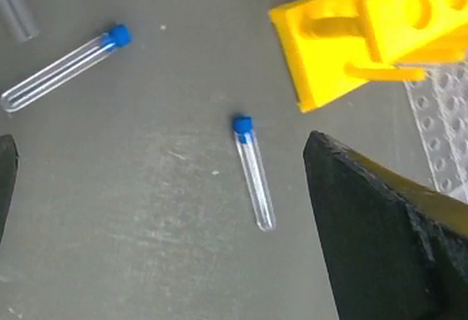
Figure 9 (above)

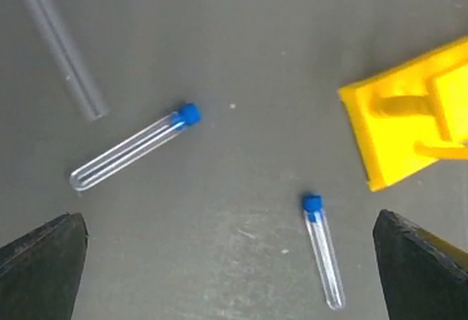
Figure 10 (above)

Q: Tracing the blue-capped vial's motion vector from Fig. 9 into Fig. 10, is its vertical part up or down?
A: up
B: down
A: B
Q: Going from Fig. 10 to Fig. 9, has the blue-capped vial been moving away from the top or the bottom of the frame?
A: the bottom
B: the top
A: A
